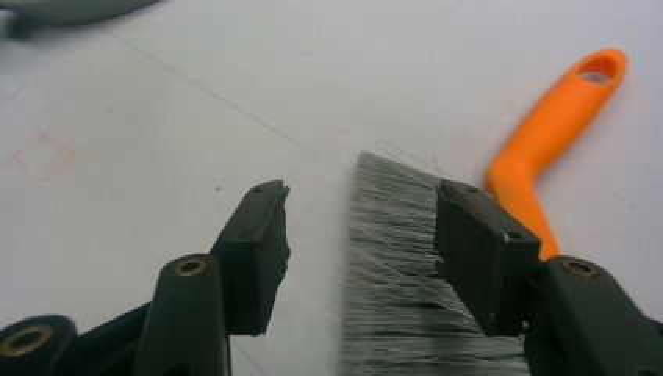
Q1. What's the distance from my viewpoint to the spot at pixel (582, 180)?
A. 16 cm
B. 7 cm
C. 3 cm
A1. A. 16 cm

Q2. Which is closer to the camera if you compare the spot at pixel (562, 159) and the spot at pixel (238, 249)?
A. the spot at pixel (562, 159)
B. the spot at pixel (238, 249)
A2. B. the spot at pixel (238, 249)

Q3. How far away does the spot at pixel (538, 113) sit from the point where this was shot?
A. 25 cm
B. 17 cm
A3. B. 17 cm

